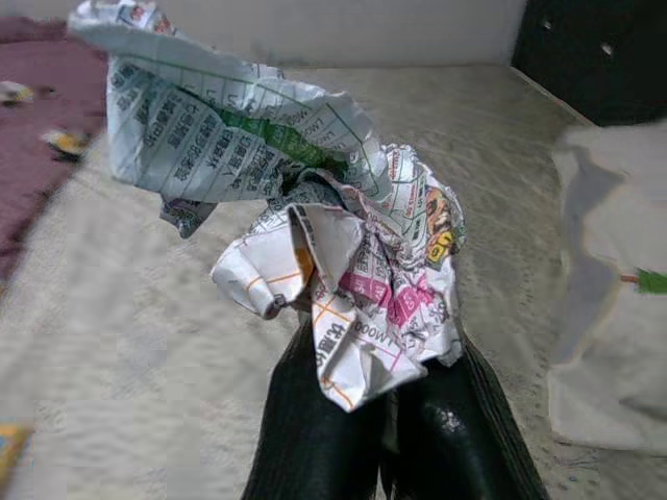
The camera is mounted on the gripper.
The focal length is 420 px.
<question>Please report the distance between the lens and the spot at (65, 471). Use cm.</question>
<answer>43.2 centimetres</answer>
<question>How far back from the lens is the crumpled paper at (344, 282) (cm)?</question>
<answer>7.1 centimetres</answer>
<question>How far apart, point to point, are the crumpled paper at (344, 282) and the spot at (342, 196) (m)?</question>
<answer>0.019 metres</answer>
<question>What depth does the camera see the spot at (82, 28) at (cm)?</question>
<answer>6.5 centimetres</answer>
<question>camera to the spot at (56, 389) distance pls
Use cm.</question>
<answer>50.1 centimetres</answer>
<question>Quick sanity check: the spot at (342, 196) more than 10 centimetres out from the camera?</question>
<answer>no</answer>
